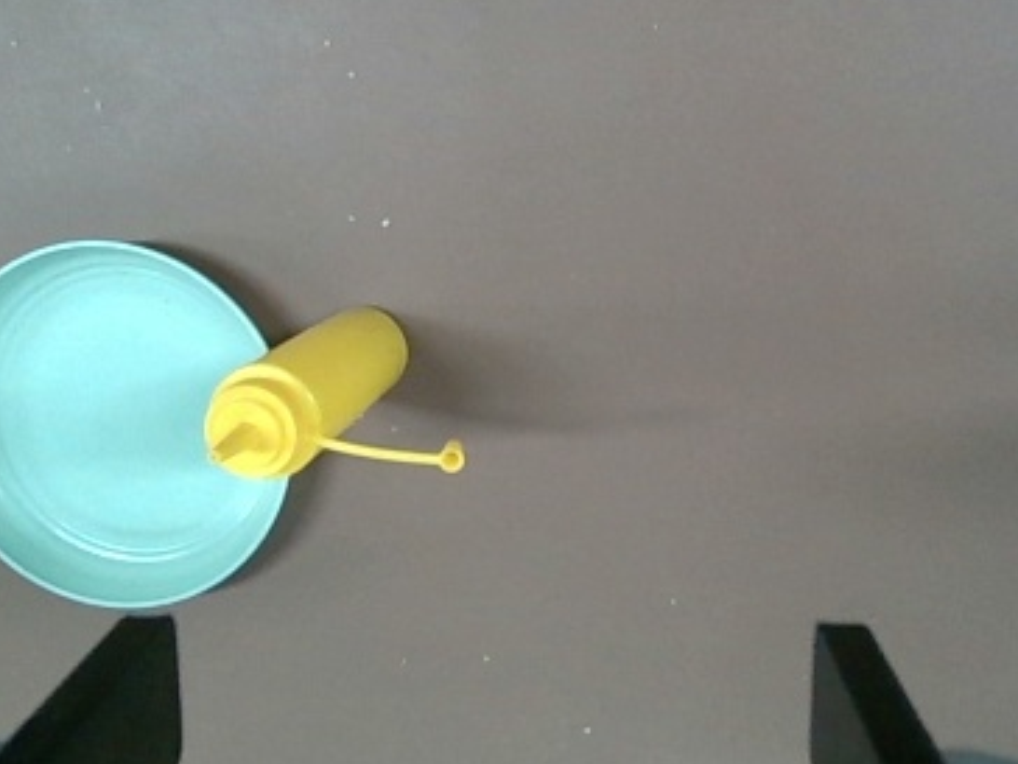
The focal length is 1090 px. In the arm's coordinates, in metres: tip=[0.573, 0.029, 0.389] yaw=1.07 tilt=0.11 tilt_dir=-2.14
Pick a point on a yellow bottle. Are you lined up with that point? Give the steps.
Yellow bottle: pixel (286, 404)
Where the gripper would land: (634, 288)
Gap right in the picture ≈ -0.129 m
Gap up in the picture ≈ -0.026 m
Picture right, in the arm's axes = (cos(yaw), sin(yaw)) = (cos(1.07), sin(1.07)) = (0.480, 0.877)
Picture up, in the arm's axes = (-sin(yaw), cos(yaw)) = (-0.877, 0.480)
Move = gap right * picture right + gap up * picture up = -0.129 * (0.480, 0.877) + (-0.026) * (-0.877, 0.480) = (-0.039, -0.126) m
Target = tip + move = (0.573, 0.029) + (-0.039, -0.126) = (0.534, -0.097) m
Length of the move = sqrt((-0.039)^2 + (-0.126)^2) = 0.132 m
Lined up (within 0.02 m)? 0.132 >= 0.02, so no
